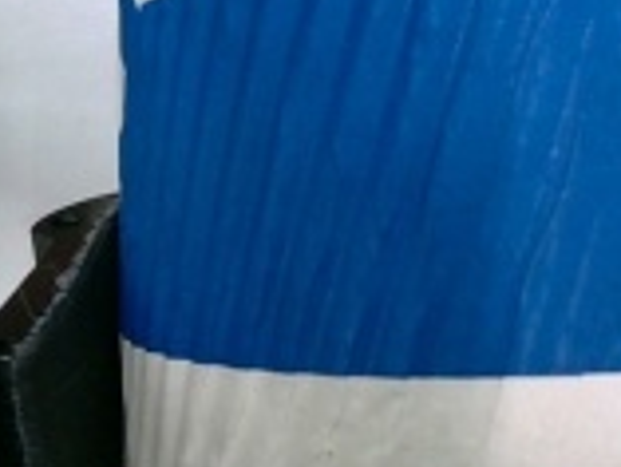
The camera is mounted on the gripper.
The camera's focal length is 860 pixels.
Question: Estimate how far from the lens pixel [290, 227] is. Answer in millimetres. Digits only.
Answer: 69

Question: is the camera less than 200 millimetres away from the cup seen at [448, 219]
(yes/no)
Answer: Yes

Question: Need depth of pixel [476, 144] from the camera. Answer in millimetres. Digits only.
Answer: 65

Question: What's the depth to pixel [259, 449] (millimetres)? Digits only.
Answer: 71

